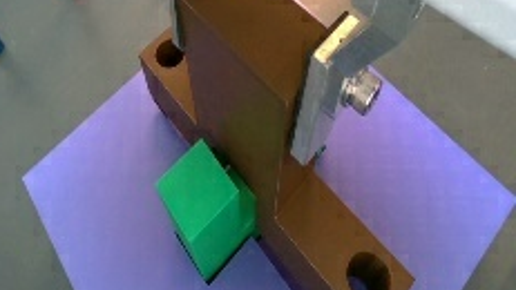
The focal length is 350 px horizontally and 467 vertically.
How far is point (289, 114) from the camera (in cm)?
12.8
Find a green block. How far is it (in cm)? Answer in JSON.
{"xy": [211, 210], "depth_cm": 16.8}
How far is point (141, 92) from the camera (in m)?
0.264
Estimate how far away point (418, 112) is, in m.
0.239
